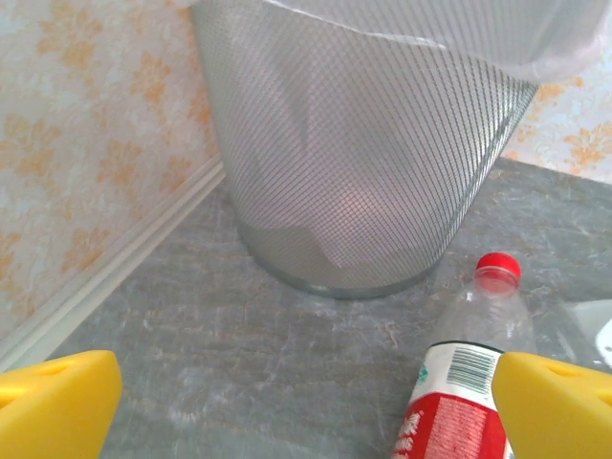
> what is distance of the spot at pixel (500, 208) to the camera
40 cm.
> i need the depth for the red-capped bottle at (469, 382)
21 cm.
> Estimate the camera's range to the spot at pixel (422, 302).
32 cm.
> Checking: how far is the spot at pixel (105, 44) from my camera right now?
32 cm.
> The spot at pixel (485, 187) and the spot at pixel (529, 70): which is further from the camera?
The spot at pixel (485, 187).
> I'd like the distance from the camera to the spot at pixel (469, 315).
26 cm.
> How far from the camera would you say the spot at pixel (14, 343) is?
30 cm.
